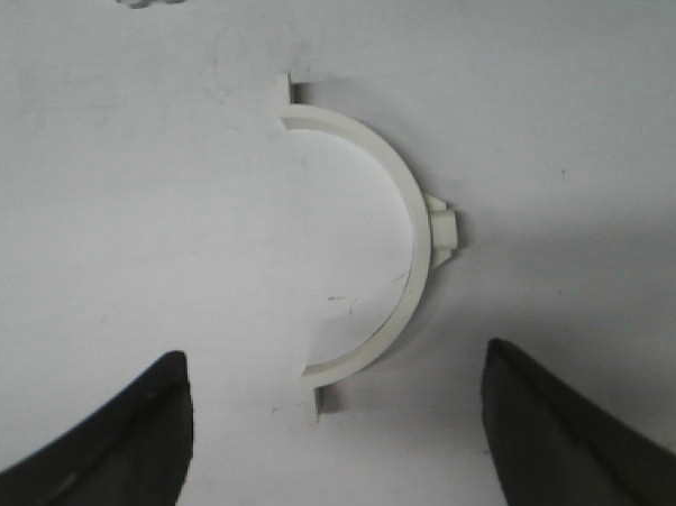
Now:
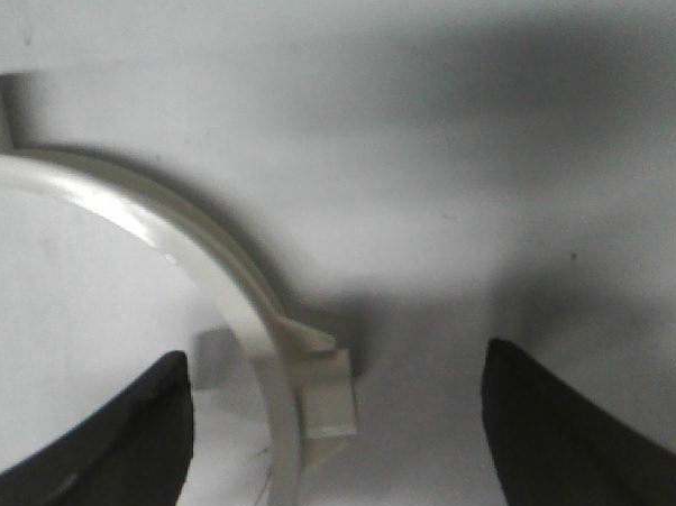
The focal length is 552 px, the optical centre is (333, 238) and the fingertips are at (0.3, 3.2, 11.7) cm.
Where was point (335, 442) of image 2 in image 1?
[445, 251]
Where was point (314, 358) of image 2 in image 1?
[437, 211]
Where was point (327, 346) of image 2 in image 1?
[442, 207]
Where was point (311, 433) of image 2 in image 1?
[435, 241]
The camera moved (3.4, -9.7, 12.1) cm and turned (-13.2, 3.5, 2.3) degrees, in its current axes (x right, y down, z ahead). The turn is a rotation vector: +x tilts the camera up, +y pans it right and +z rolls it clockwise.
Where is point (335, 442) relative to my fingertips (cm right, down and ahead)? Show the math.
Match in image 1: (445, 251)
Lens distortion: small
Without the rotation = (445, 251) rotated by (13.2, -3.5, -2.3) degrees = (410, 119)
Shift in y = 119 - 442 = -323 px
Pixels from centre = 119 - 238 = -119 px
Depth = (focal length * move down - pixels from centre * move ahead) / shift = (552 * (-9.7) - (-119) * 12.1) / (-323) = (-5354.4 - (-1439.9)) / (-323) = -3914.5 / (-323) = 12.1 cm
Right of the camera = (x - centre x) * depth / focal length = (335 - 333) * 12.1 / 552 = 0.0 cm
Down from the camera = (y - centre y) * depth / focal length = (442 - 238) * 12.1 / 552 = 4.5 cm
Offset = (right, down, depth) - fingertips = (0.0, 4.5, 12.1) - (0.3, 3.2, 11.7) = (-0.3, 1.3, 0.4) cm
Would the fingertips close on that exact spot? maybe
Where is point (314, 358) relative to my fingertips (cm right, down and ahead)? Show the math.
Match in image 1: (437, 211)
Lens distortion: small
Without the rotation = (437, 211) rotated by (13.2, -3.5, -2.3) degrees = (402, 77)
Shift in y = 77 - 358 = -281 px
Pixels from centre = 77 - 238 = -161 px
Depth = (focal length * move down - pixels from centre * move ahead) / shift = (552 * (-9.7) - (-161) * 12.1) / (-281) = (-5354.4 - (-1948.1)) / (-281) = -3406.3 / (-281) = 12.1 cm
Right of the camera = (x - centre x) * depth / focal length = (314 - 333) * 12.1 / 552 = -0.4 cm
Down from the camera = (y - centre y) * depth / focal length = (358 - 238) * 12.1 / 552 = 2.6 cm
Offset = (right, down, depth) - fingertips = (-0.4, 2.6, 12.1) - (0.3, 3.2, 11.7) = (-0.7, -0.6, 0.4) cm
Would the fingertips close on that exact spot? maybe
